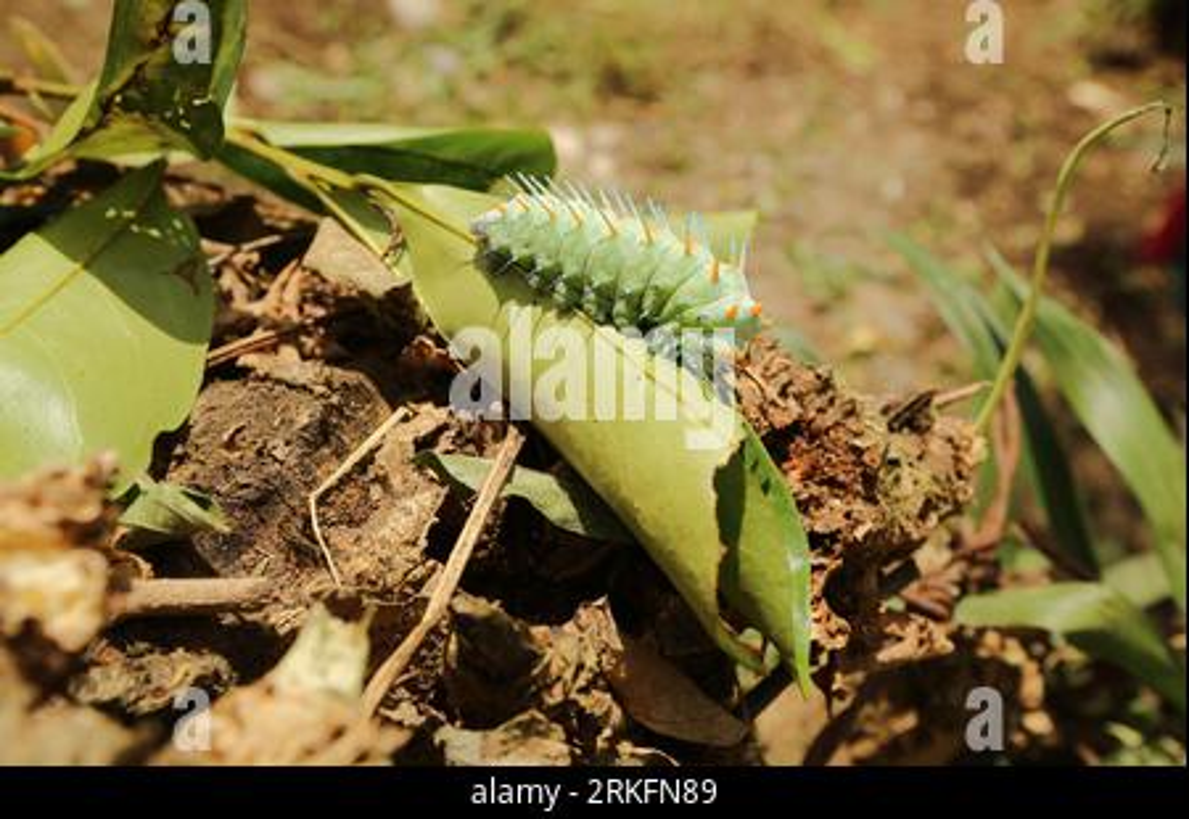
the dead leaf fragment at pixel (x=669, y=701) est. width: 0.013 m
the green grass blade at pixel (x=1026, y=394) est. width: 0.018 m
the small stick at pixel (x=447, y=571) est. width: 0.004 m
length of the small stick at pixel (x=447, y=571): 0.059 m
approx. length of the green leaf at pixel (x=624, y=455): 0.125 m
